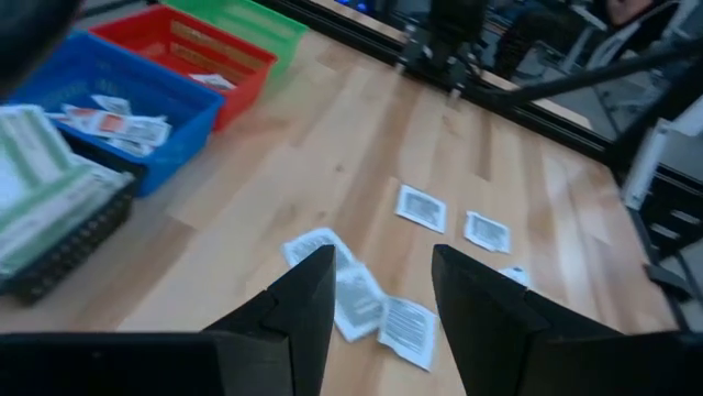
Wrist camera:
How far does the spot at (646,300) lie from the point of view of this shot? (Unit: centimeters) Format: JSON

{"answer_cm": 41.2}

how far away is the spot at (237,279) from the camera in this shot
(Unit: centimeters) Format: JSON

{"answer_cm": 27.6}

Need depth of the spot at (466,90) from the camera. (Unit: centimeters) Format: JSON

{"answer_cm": 62.9}

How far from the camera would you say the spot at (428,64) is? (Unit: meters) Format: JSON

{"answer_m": 0.624}

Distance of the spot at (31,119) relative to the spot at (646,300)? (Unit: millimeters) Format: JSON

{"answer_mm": 614}

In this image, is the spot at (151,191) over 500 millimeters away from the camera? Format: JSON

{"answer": false}

